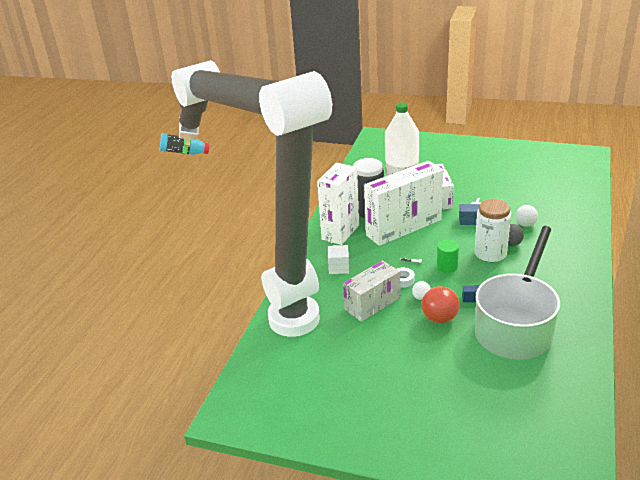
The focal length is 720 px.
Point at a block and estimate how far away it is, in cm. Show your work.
Pixel: (338, 259)
Edges: (338, 246), (338, 273)
Size in pixels = 273 - 246 = 27 px
Actual size ≈ 6.6 cm
Distance = focal length * actual size / size in pixels = 720 * 6.6 / 27 = 176.0 cm
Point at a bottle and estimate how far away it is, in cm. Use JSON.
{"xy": [179, 145], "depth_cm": 187.2}
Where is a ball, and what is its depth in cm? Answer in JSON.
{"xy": [515, 235], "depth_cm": 179.0}
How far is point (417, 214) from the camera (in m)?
1.884
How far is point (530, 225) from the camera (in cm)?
187.3
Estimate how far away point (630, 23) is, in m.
4.071
